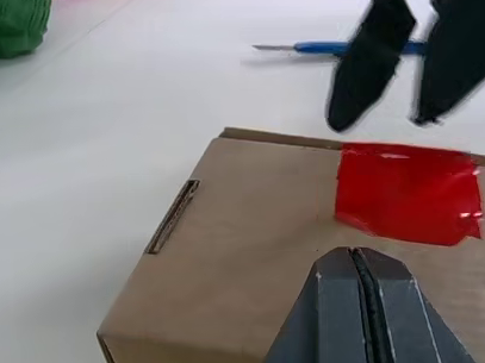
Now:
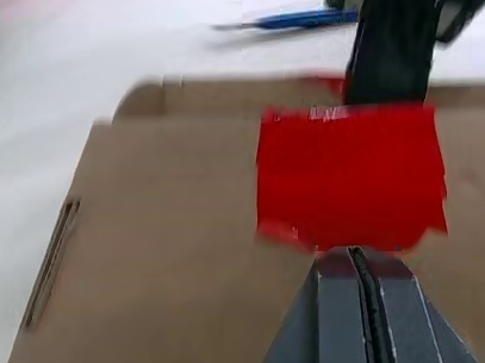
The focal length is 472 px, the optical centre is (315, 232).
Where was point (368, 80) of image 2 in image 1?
moved
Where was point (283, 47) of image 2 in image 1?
[319, 71]
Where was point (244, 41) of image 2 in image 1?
[283, 61]
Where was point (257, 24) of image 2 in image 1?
[295, 48]
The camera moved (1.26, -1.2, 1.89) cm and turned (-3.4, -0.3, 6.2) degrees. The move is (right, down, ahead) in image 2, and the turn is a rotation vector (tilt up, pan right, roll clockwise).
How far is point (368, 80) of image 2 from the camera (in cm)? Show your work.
Same point in image 1: it moved, so can't triangulate
Depth by eye ≈ 17.5 cm
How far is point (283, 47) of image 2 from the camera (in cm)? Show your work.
Same point in image 1: (319, 71)
Lens distortion: small
Corrected for the turn = (319, 71) rotated by (3.4, 0.3, -6.2) degrees = (302, 39)
Parallax in x = 302 − 283 = 19 px
Pixels from centre = 302 − 315 = -13 px
Depth = (focal length × move right − pixels from centre × move ahead) / parallax = (472 × 1.26 − (-13) × 1.89) / 19 = (594.72 − (-24.57)) / 19 = 619.29 / 19 = 32.6 cm
